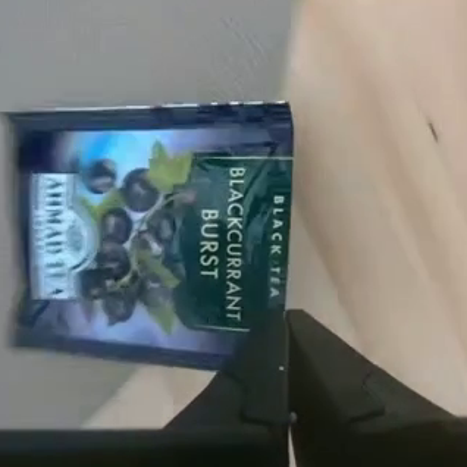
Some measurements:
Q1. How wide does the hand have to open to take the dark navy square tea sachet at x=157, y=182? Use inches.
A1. 2.9

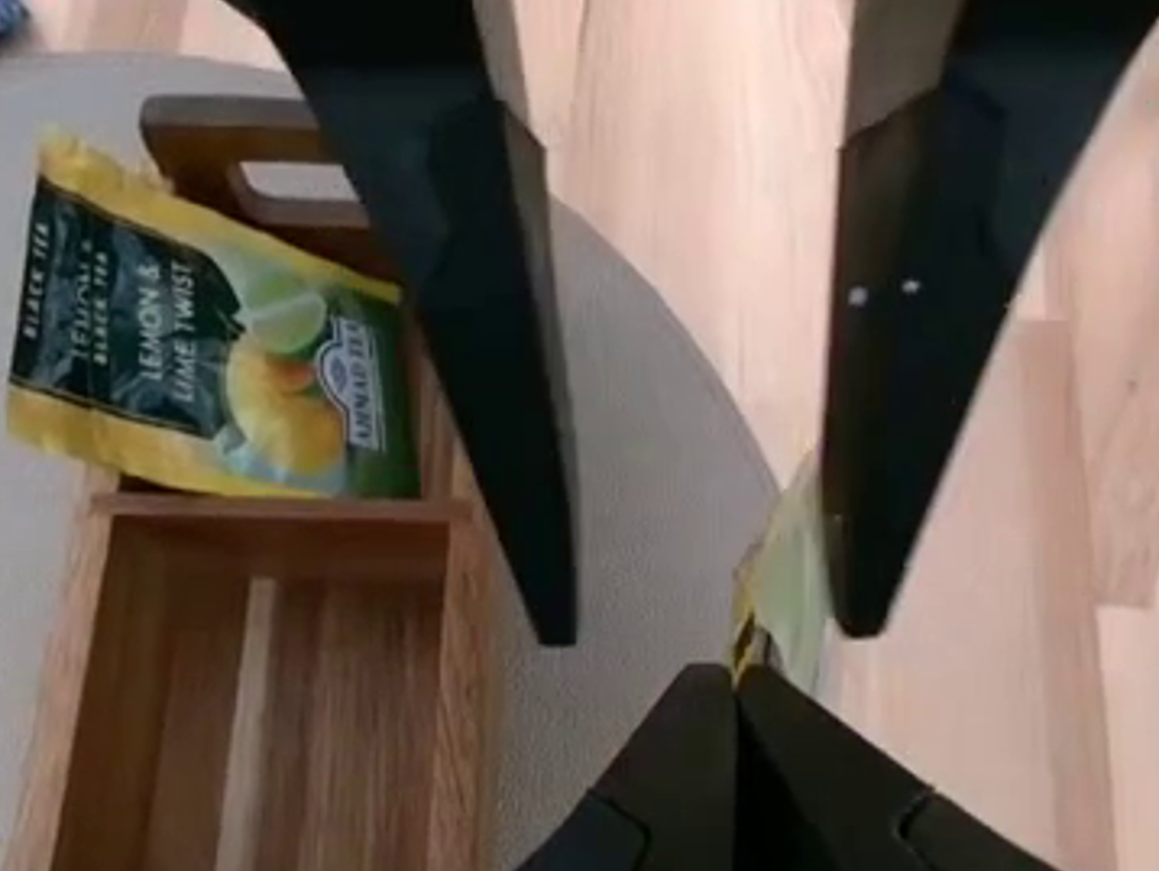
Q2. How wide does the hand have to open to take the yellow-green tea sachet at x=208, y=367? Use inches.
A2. 3.1

